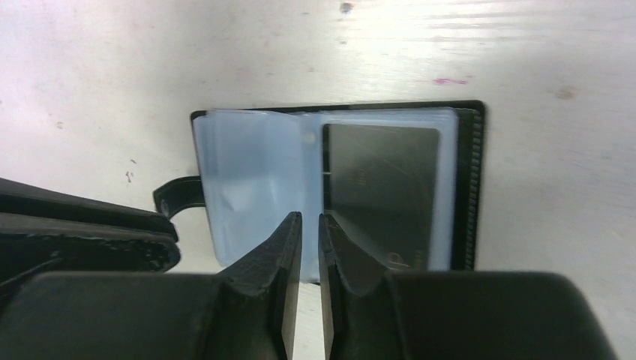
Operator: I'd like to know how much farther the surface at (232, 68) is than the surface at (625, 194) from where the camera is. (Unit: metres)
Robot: About 0.058 meters
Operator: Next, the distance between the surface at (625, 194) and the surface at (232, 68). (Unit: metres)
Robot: About 0.184 meters
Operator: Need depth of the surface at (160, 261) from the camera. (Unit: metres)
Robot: About 0.123 meters
